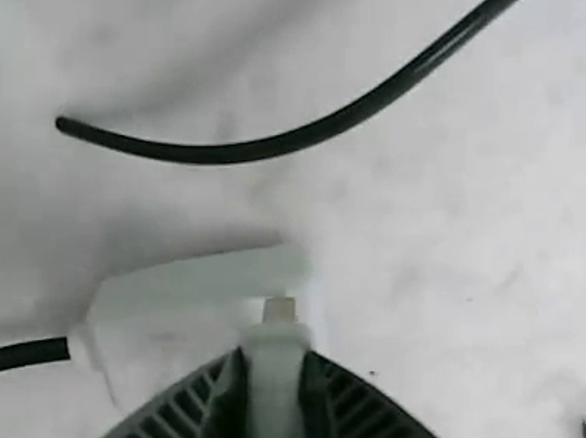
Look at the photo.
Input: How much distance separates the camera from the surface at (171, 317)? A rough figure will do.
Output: 6 inches from the camera.
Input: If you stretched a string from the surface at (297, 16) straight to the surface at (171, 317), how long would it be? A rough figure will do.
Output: Roughly 3 inches.
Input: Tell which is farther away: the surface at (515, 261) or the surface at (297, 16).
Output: The surface at (515, 261) is more distant.
